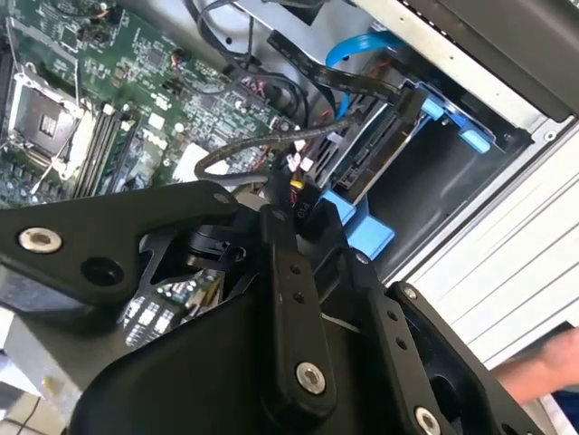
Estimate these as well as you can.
(1) I'd like the distance from the camera to the spot at pixel (528,201). Give it in cm. Number only.
Solution: 35.3
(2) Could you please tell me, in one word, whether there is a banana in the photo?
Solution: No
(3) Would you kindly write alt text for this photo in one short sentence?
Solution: A black gripper reaches over an open computer case with a green circuit board, cables and blue plastic parts.
(4) Camera distance of the spot at pixel (548,122) (cm)? Number only.
Solution: 16.5
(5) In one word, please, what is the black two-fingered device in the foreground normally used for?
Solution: Gripping
(6) Check whether the spot at pixel (124,397) lies at a greater depth than the point at (375,154).
Solution: No
(7) For the log: distance between the spot at pixel (329,24) and the point at (375,154) (cm)? Number only.
Solution: 8.9
